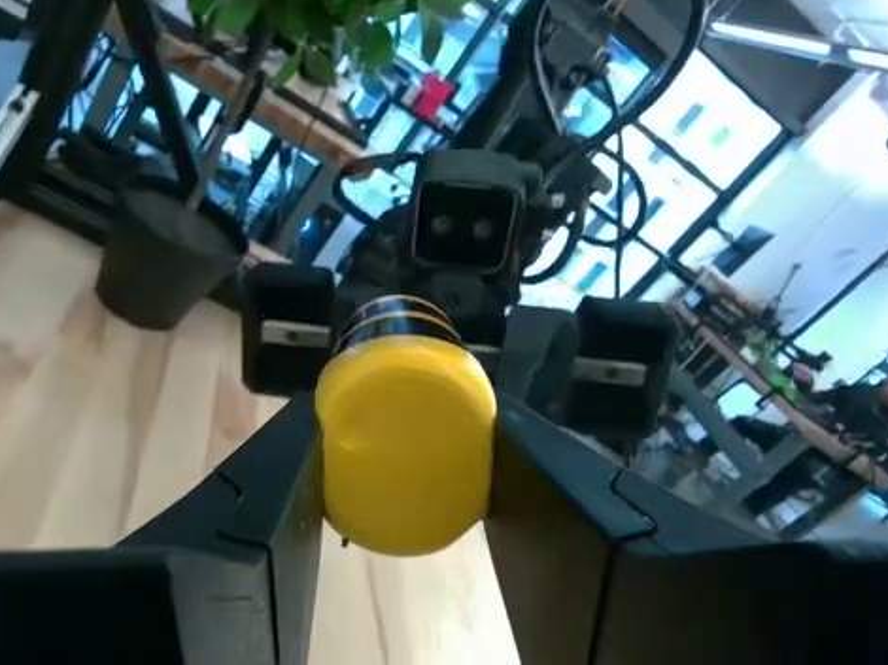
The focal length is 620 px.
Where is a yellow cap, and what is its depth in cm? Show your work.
Position in the image: (403, 401)
Opposite edges: (406, 335), (406, 554)
Apparent size = 554 - 335 = 219 px
Physical size ≈ 3.5 cm
Distance from the camera = focal length · physical size / apparent size = 620 · 3.5 / 219 = 9.9 cm
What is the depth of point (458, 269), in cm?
28.6
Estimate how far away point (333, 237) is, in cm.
243.8
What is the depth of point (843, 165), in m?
3.77
